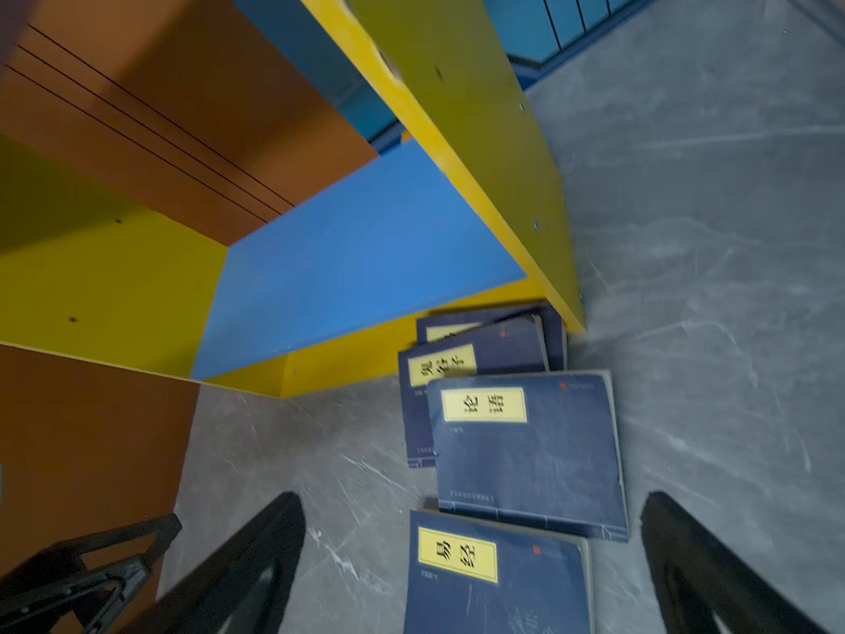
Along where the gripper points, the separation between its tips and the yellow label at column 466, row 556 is 5.6 in.
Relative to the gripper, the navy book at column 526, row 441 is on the right.
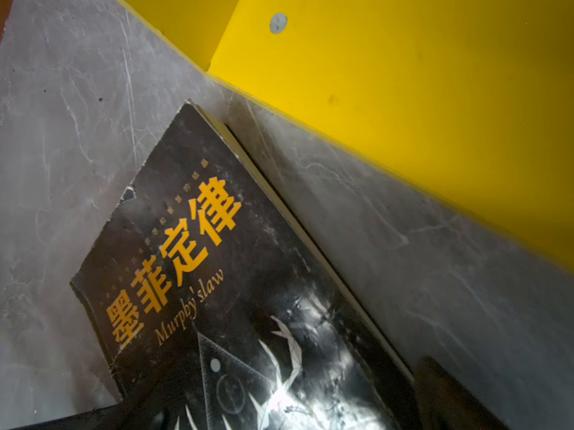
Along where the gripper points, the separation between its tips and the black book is 1.7 in.
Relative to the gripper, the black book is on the left.
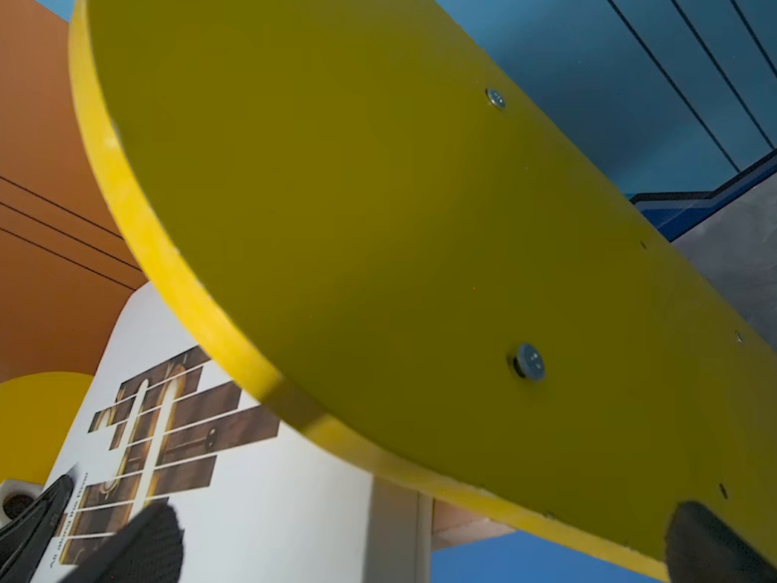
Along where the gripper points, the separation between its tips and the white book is 0.9 in.
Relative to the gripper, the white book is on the left.
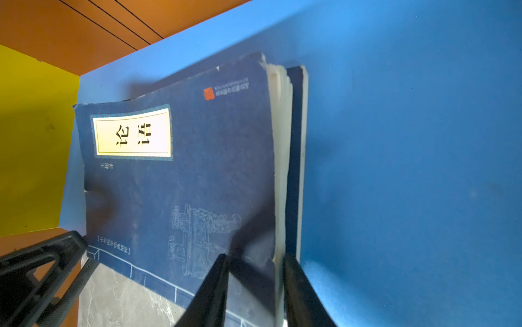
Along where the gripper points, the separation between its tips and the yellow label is 2.8 in.
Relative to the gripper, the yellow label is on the left.
